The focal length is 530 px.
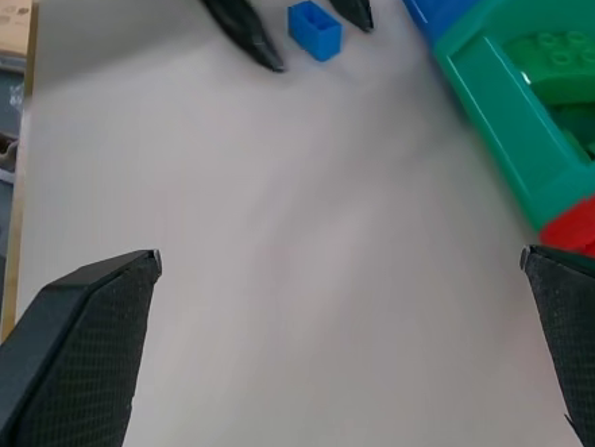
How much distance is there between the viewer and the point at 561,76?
0.796ft

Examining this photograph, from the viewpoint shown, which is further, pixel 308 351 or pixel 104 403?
pixel 308 351

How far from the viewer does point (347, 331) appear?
0.714ft

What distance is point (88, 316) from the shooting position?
0.073 m

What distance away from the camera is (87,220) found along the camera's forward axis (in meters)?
0.255

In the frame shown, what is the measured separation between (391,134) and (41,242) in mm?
181

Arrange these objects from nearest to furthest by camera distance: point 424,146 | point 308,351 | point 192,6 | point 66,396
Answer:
point 66,396, point 308,351, point 424,146, point 192,6

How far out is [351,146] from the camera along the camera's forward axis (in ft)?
0.919

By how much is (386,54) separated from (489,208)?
127 millimetres

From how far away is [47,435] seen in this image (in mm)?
62

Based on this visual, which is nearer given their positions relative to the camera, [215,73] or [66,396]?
[66,396]

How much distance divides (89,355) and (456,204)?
21.1 cm

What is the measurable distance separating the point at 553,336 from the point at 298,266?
151mm

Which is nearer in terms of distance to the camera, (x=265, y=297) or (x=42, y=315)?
(x=42, y=315)

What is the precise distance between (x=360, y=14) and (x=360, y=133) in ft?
0.302

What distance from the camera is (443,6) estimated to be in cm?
27.4

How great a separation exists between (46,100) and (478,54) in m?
0.233

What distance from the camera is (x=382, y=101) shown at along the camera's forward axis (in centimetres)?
30.0

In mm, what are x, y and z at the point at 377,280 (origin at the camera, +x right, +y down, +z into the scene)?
(35, 25, 231)

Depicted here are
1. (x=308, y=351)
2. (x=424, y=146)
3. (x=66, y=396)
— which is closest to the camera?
(x=66, y=396)

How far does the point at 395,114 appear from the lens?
294 mm

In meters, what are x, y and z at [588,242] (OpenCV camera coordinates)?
(0.105, 0.007, 0.187)

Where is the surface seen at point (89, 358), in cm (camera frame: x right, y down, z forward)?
(-2.8, 1.8, 7.2)
